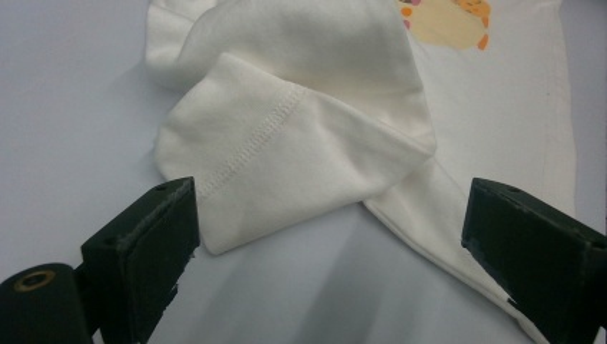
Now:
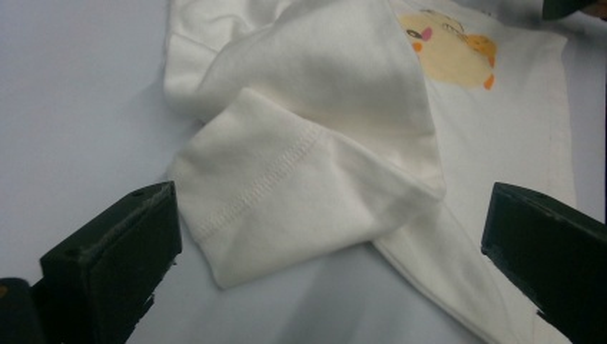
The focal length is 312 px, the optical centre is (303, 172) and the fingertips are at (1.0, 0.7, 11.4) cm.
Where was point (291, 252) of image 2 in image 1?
[280, 215]
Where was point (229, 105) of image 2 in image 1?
[209, 71]
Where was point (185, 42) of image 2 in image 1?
[164, 13]
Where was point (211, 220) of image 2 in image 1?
[198, 187]
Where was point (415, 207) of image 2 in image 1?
[405, 163]
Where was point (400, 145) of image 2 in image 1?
[387, 104]
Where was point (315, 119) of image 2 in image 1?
[298, 81]
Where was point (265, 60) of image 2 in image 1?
[242, 23]
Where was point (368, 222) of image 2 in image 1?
[357, 182]
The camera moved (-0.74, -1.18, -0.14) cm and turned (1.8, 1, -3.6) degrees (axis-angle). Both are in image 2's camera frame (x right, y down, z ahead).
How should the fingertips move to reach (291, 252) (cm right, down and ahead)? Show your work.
Same point in image 1: (280, 215)
Lens distortion: small
Without the rotation = (280, 215) rotated by (-1.8, -1, 3.6) degrees = (271, 223)
Parallax in y = 223 - 252 = -29 px
Pixels from centre = 223 - 172 = 51 px
Depth = (focal length * move down - pixels from centre * move ahead) / parallax = (312 * (-1.18) - 51 * (-0.14)) / (-29) = (-368.16 - (-7.14)) / (-29) = -361.02 / (-29) = 12.4 cm
Right of the camera = (x - centre x) * depth / focal length = (291 - 303) * 12.4 / 312 = -0.5 cm
Down from the camera = (y - centre y) * depth / focal length = (252 - 172) * 12.4 / 312 = 3.2 cm
Offset = (right, down, depth) - fingertips = (-0.5, 3.2, 12.4) - (1.0, 0.7, 11.4) = (-1.5, 2.5, 1.0) cm
Between the fingers? no
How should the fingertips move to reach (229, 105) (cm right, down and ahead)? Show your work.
Same point in image 1: (209, 71)
Lens distortion: small
Without the rotation = (209, 71) rotated by (-1.8, -1, 3.6) degrees = (210, 75)
Parallax in y = 75 - 105 = -30 px
Pixels from centre = 75 - 172 = -97 px
Depth = (focal length * move down - pixels from centre * move ahead) / parallax = (312 * (-1.18) - (-97) * (-0.14)) / (-30) = (-368.16 - 13.58) / (-30) = -381.74 / (-30) = 12.7 cm
Right of the camera = (x - centre x) * depth / focal length = (229 - 303) * 12.7 / 312 = -3.0 cm
Down from the camera = (y - centre y) * depth / focal length = (105 - 172) * 12.7 / 312 = -2.7 cm
Offset = (right, down, depth) - fingertips = (-3.0, -2.7, 12.7) - (1.0, 0.7, 11.4) = (-4.0, -3.4, 1.3) cm
Between the fingers? no
